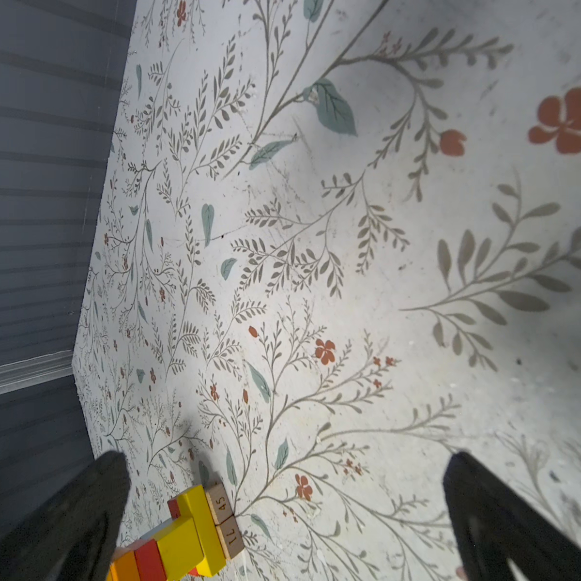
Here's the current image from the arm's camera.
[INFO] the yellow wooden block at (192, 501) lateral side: Left
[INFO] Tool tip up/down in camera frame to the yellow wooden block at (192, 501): Down
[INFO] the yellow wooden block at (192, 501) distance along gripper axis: 105mm
